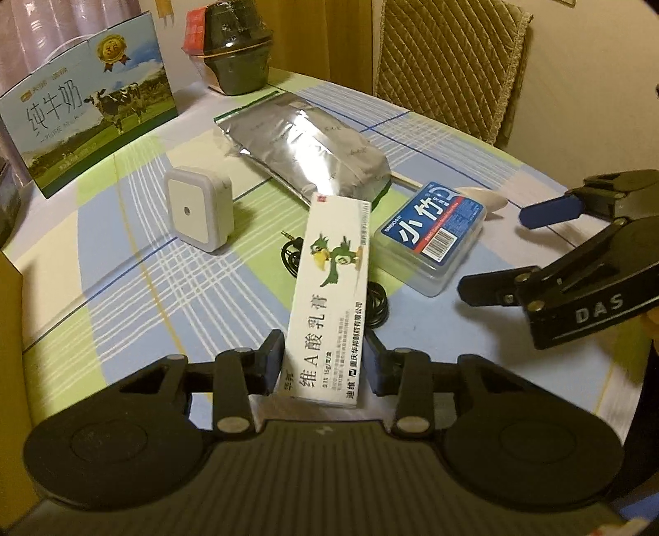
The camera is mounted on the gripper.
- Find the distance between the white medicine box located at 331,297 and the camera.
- 15.4 centimetres.
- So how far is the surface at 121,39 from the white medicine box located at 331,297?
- 47.1 centimetres.
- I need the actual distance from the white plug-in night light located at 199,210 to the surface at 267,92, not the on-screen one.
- 34.2 centimetres.
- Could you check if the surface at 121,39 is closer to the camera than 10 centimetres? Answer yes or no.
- No.
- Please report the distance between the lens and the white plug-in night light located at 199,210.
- 22.1 centimetres.
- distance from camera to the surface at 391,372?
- 10.0 centimetres.
